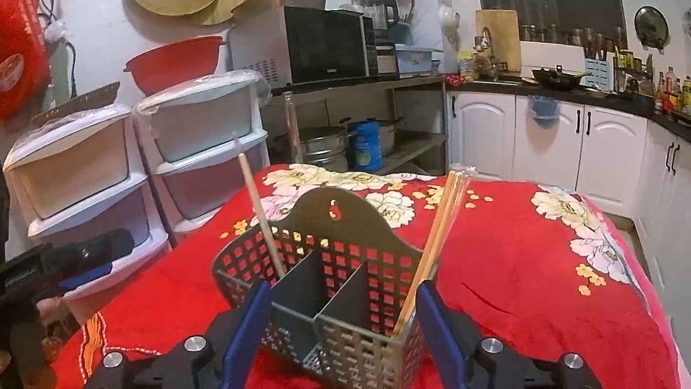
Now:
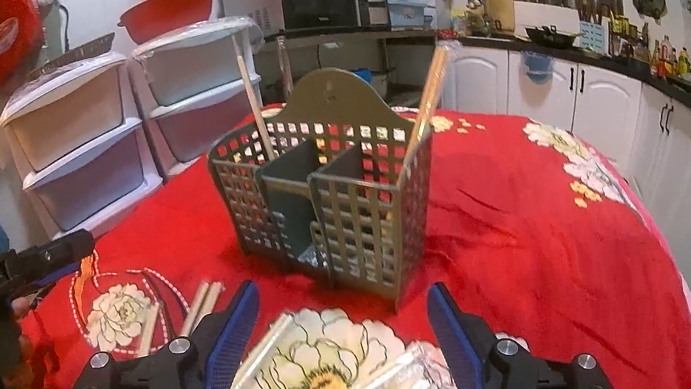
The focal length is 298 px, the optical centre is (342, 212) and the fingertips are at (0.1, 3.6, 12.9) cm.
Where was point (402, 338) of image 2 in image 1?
out of view
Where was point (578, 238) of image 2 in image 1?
[577, 337]
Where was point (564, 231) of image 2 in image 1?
[564, 331]
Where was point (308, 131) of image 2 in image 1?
[314, 243]
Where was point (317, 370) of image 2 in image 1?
out of view
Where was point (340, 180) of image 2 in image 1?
[344, 326]
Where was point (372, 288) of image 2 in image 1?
out of view
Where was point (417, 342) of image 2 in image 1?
out of view
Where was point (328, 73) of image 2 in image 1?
[333, 190]
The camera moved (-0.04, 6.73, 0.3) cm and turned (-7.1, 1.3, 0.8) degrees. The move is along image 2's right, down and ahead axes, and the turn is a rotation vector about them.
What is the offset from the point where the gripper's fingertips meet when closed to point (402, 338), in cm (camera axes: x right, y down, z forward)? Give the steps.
In image 1: out of view, so can't triangulate
Depth ~ 19.4 cm
Right of the camera ~ 4.2 cm
Down from the camera ~ 8.9 cm
From the fingertips = (right, down, depth) - fingertips = (4.2, 8.9, 19.4) - (0.1, 3.6, 12.9) = (4.1, 5.3, 6.5) cm
Is that point where the fingertips would close? no
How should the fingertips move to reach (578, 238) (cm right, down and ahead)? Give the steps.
In image 1: (577, 337)
Lens distortion: too large to triangulate
Depth ~ 22.7 cm
Right of the camera ~ 23.5 cm
Down from the camera ~ 2.6 cm
From the fingertips = (right, down, depth) - fingertips = (23.5, 2.6, 22.7) - (0.1, 3.6, 12.9) = (23.4, -1.0, 9.8) cm
Is that point where the fingertips would close? no
